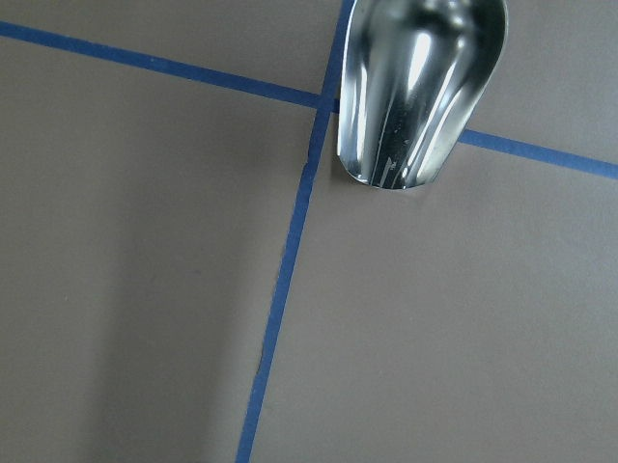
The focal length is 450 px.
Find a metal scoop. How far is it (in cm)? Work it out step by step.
Pixel: (408, 127)
Edges: (342, 87), (480, 96)
Span in the image = √((480 - 342)² + (96 - 87)²) = 138 px
Actual span ≈ 8.8 cm
Distance from the camera = focal length · actual span / span in the image = 450 · 8.8 / 138 = 28.7 cm
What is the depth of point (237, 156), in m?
0.32
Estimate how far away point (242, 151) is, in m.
0.32
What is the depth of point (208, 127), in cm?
31.8
